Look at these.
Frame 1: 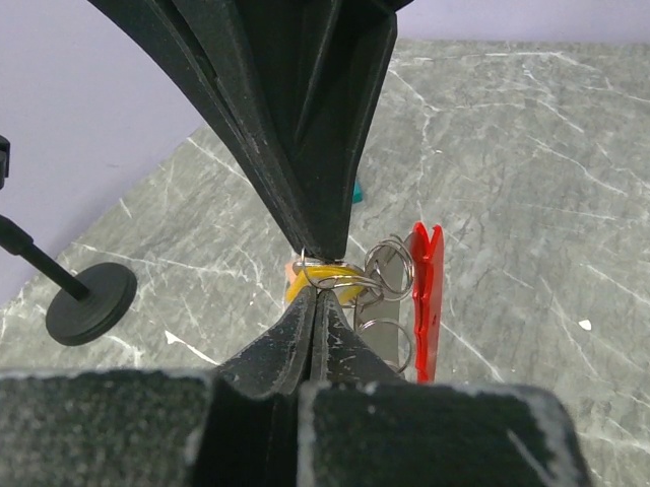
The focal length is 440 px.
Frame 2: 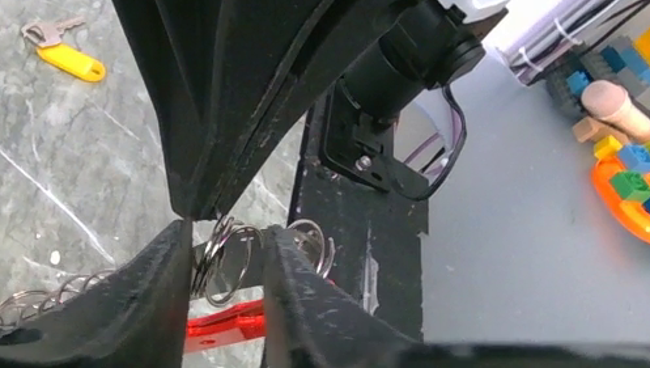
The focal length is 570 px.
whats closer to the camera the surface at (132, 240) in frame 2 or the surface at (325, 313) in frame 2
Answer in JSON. {"estimate": "surface at (325, 313) in frame 2"}
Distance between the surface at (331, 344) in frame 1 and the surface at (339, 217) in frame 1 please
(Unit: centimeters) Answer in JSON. {"estimate_cm": 4.9}
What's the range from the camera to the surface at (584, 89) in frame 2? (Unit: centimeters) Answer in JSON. {"estimate_cm": 82.2}
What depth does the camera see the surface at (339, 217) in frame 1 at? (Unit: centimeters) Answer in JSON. {"estimate_cm": 13.4}
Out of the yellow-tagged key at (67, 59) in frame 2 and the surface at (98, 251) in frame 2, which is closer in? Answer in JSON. {"estimate": "surface at (98, 251) in frame 2"}
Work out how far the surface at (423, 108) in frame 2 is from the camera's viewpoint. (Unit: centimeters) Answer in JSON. {"estimate_cm": 60.6}
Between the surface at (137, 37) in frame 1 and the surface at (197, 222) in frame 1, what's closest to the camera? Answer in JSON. {"estimate": "surface at (137, 37) in frame 1"}
